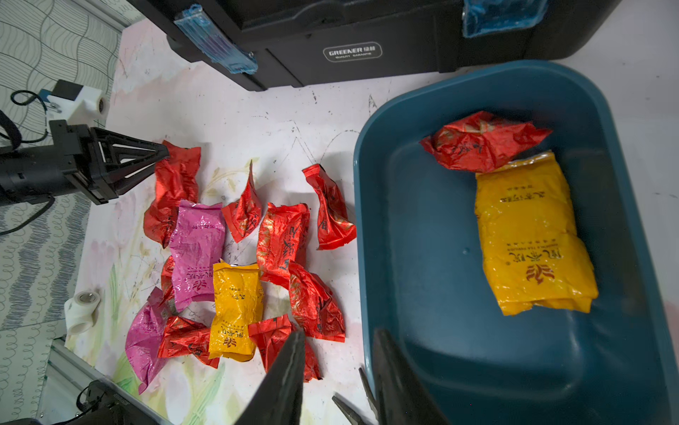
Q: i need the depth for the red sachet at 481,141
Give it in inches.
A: 7 in
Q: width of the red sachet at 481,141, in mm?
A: 44 mm
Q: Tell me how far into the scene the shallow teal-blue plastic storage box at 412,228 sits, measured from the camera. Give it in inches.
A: 10 in
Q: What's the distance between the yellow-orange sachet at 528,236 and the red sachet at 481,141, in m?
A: 0.07 m
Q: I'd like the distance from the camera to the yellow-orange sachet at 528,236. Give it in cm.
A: 18 cm
